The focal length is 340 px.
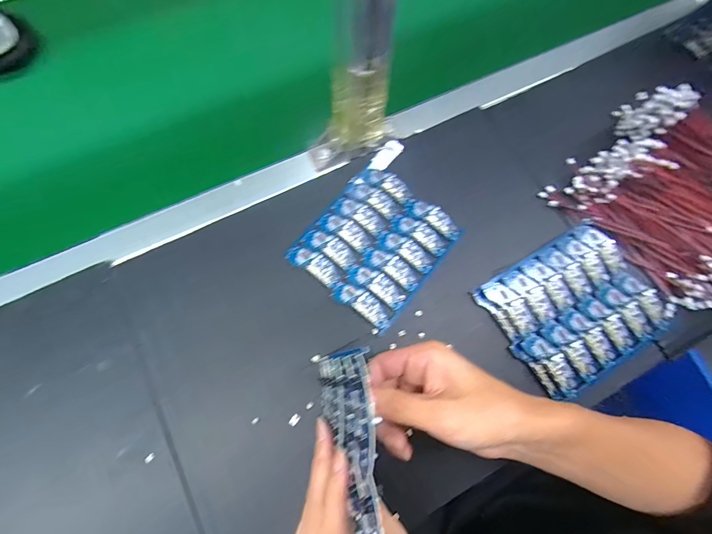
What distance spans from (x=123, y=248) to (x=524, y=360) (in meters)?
0.46

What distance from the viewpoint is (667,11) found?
1.619 ft

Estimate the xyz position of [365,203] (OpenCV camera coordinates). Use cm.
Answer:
(1.1, -7.3, 39.5)

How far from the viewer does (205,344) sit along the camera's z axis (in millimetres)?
369

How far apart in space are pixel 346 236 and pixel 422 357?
178 millimetres

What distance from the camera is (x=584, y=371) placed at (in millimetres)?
344

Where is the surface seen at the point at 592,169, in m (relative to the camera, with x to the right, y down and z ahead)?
(0.281, -0.116, 0.407)

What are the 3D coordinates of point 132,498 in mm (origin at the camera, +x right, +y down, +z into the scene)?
(-207, 214, 317)

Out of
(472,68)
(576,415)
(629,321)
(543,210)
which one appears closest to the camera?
(576,415)

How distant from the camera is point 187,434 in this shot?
332 millimetres

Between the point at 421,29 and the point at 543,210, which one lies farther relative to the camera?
the point at 421,29

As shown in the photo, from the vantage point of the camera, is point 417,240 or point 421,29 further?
point 421,29

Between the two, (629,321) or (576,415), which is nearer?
(576,415)

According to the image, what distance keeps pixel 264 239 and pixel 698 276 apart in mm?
486

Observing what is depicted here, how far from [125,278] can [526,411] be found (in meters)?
0.40

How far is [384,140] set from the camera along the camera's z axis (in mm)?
417

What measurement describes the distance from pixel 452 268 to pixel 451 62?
1.01 m

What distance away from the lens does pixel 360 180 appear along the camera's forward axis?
0.41m

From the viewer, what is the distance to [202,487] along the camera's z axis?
0.32 meters

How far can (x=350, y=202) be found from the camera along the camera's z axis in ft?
1.30

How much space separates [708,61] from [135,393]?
0.80m

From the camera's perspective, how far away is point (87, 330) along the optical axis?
0.36 meters

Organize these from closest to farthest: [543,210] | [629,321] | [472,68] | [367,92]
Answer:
[367,92] → [629,321] → [543,210] → [472,68]
